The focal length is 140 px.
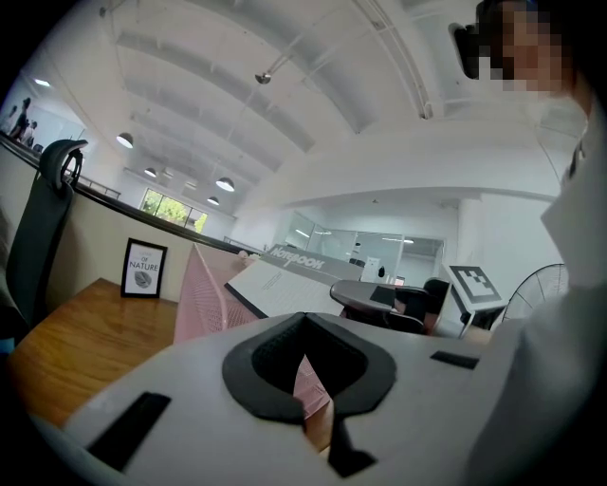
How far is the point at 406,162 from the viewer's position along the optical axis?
4.528 feet

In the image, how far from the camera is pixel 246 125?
266.2 cm

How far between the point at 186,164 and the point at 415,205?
24.199 feet

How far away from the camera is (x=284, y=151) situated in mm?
3366

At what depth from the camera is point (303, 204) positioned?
2.837 metres

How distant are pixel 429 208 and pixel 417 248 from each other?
1.027m

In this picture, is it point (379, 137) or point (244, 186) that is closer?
point (379, 137)

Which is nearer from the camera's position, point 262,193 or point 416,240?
point 416,240

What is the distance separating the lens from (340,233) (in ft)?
13.746

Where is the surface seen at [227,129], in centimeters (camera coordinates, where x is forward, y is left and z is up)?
(277.1, 192.4, 282.2)

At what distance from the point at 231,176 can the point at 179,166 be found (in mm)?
2250

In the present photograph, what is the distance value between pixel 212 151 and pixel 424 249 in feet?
21.381

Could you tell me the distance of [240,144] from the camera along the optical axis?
3264 mm

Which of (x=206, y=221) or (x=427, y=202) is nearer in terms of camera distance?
(x=427, y=202)

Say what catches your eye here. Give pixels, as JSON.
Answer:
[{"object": "notebook", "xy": [285, 279]}, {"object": "organizer wall", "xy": [204, 295]}]

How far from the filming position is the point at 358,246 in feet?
5.127

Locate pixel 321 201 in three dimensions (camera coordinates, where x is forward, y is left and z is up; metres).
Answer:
(2.455, -0.295, 0.717)

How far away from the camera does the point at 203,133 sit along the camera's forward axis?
112.10 inches
